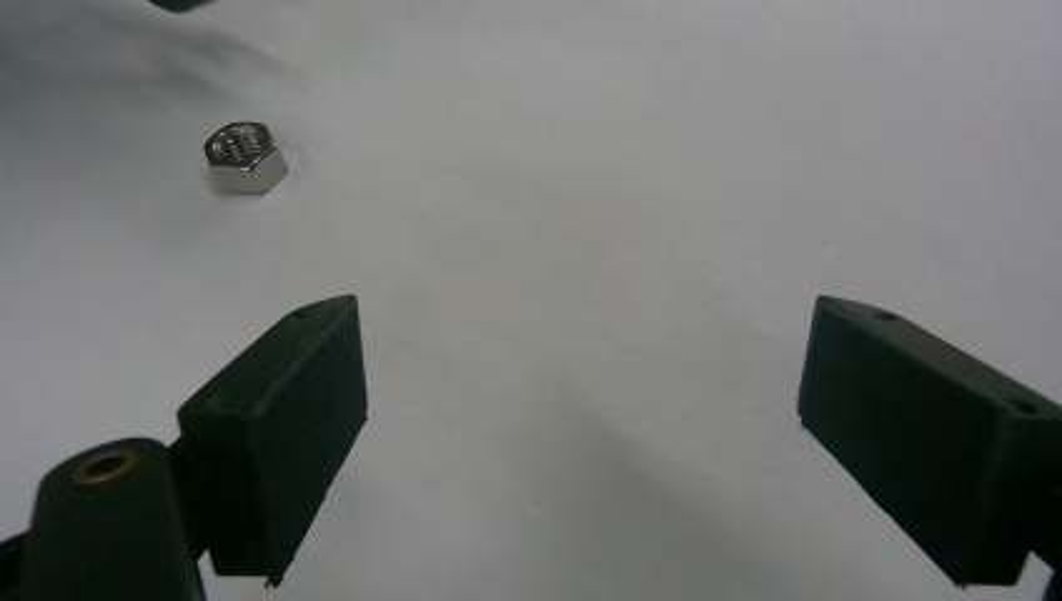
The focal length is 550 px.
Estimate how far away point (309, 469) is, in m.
0.076
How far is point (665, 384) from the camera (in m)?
0.146
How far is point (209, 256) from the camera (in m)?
0.163
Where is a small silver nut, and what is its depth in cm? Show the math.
Position in the image: (244, 159)
Edge pixels: (228, 125), (262, 195)
Span in pixels = √((262 - 228)² + (195 - 125)²) = 78 px
True span ≈ 2.4 cm
Depth = focal length × true span / span in pixels = 550 × 2.4 / 78 = 16.9 cm
